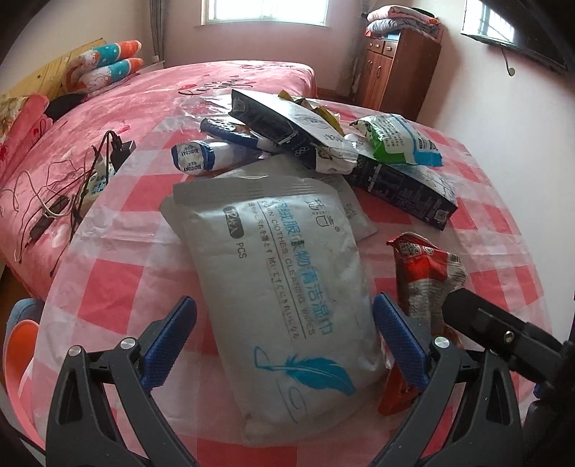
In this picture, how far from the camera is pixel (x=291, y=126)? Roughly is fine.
15 centimetres.

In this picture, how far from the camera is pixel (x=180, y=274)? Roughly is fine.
14 centimetres.

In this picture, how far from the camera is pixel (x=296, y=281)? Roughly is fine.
9 centimetres.

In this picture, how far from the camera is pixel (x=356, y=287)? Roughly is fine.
10 centimetres.

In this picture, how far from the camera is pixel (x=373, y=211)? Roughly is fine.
19 centimetres.

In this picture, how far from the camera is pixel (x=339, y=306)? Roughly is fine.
9 centimetres.

